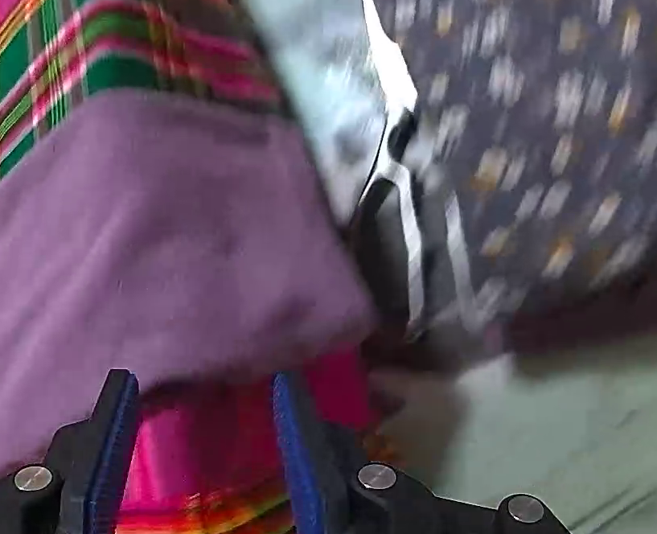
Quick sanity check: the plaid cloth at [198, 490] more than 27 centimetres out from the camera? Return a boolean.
False

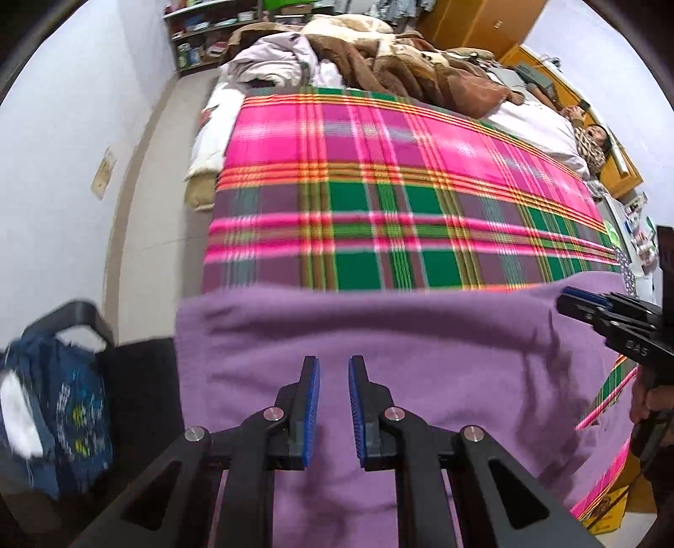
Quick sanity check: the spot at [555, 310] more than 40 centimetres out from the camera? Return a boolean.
False

